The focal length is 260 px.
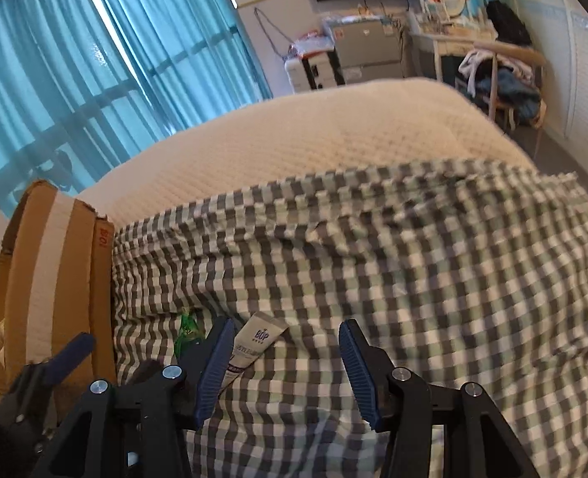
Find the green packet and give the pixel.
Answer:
[189,332]

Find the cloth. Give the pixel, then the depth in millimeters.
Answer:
[413,269], 177 millimeters

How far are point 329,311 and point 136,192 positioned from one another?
319 mm

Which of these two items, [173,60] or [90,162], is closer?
[90,162]

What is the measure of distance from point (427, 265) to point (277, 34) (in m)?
1.93

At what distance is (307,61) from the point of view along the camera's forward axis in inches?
48.44

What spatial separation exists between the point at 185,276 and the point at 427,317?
213 millimetres

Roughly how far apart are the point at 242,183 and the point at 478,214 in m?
0.21

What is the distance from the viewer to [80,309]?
197mm

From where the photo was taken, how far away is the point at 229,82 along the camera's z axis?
172.9 cm

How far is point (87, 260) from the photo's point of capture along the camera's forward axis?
0.23 meters

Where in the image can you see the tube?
(256,342)

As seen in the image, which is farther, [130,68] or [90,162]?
[130,68]

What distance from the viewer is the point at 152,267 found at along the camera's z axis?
0.25m

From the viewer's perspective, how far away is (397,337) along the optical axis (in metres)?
0.17

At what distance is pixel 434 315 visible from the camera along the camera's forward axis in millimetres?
161

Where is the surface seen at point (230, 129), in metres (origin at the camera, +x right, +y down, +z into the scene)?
(-0.092, -0.162, 0.350)

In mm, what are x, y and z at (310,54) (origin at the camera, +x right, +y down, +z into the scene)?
(100, -1058, 1199)

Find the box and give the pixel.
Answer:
(57,277)

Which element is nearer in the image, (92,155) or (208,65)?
(92,155)

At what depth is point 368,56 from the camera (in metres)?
1.21
